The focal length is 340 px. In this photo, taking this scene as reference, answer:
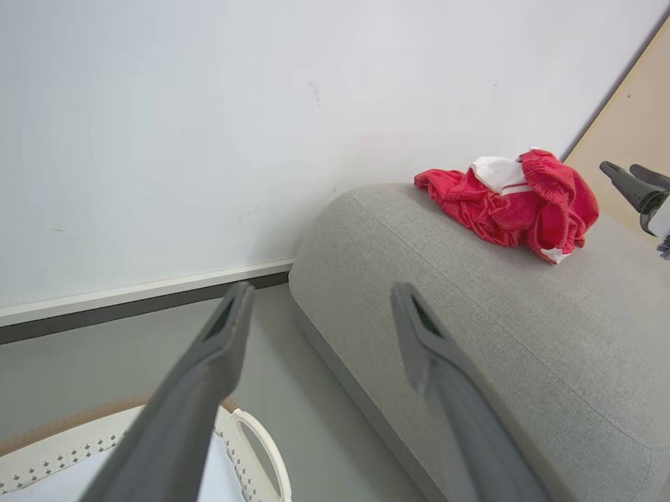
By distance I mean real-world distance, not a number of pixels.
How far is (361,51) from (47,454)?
66.9 cm

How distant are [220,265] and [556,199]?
554 mm

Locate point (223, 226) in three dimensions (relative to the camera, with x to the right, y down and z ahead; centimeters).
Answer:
(-19.9, -4.4, 60.1)

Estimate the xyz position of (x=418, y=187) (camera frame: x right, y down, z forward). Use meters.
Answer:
(0.142, -0.109, 0.599)

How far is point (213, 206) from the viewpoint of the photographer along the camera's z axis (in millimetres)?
562

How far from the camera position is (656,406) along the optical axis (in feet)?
1.198

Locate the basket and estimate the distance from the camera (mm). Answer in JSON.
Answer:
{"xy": [76, 445], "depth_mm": 313}

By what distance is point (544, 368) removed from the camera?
1.227 ft

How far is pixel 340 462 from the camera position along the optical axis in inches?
20.17

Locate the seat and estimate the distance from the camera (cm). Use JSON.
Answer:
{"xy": [530, 313], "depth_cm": 41.5}

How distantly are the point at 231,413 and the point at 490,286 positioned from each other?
351 mm

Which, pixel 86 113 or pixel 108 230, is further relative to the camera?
pixel 108 230

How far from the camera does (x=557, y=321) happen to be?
41.3 cm

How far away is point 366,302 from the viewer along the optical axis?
19.83 inches

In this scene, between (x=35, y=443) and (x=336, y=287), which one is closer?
(x=35, y=443)

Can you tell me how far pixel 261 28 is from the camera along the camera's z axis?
1.460ft

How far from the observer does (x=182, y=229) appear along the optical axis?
1.808 feet

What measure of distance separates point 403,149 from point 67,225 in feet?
2.162

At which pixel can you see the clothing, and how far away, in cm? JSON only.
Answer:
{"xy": [509, 205], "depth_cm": 47.6}

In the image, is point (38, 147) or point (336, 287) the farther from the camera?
point (336, 287)
